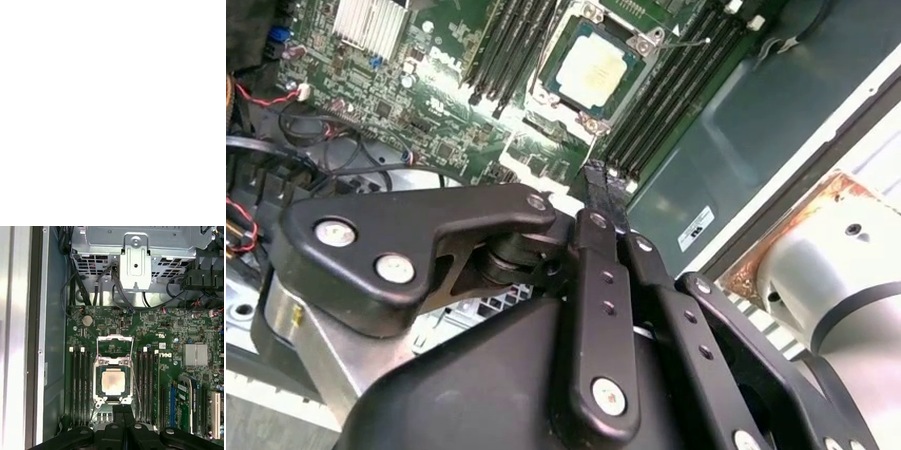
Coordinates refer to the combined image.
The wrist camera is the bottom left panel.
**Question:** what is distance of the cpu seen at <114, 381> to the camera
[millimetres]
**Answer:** Approximately 344 millimetres.

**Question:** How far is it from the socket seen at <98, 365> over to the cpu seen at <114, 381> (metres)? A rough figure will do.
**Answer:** Close to 0.04 metres.

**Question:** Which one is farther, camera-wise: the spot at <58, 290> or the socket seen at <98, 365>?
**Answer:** The farther one is the socket seen at <98, 365>.

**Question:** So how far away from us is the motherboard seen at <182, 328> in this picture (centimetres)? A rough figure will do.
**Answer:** Roughly 36 centimetres from the viewpoint.

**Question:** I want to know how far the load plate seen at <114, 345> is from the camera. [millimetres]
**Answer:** Maybe 355 millimetres.

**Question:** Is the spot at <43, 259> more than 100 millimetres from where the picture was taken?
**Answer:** yes

